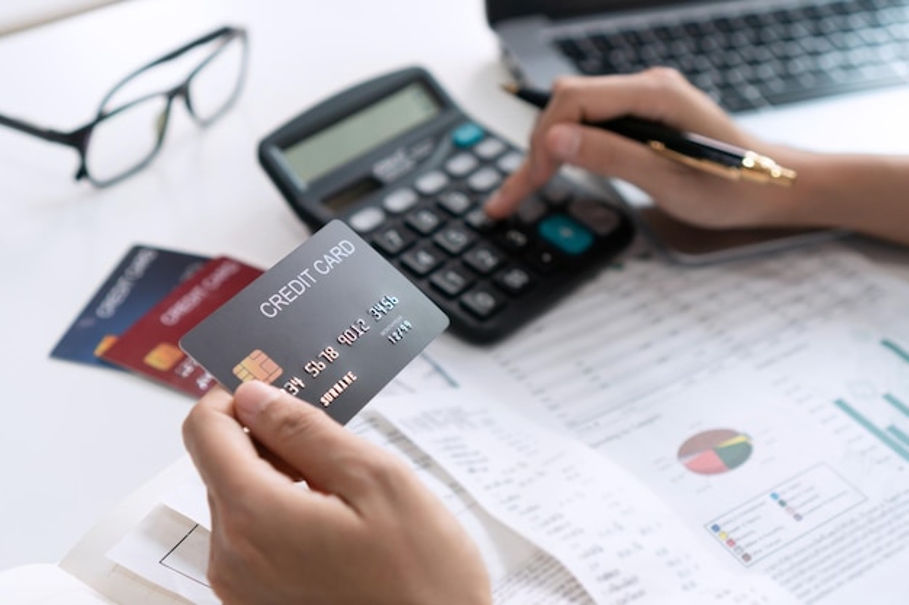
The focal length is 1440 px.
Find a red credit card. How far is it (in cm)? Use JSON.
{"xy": [174, 322], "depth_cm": 56.7}
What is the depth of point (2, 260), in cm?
59.8
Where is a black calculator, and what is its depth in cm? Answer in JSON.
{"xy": [439, 200], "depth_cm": 60.2}
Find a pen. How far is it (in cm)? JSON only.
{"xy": [683, 145], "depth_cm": 58.7}
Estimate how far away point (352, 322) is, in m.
0.47
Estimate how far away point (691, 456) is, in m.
0.53
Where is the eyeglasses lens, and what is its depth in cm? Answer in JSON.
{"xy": [125, 140], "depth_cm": 66.2}
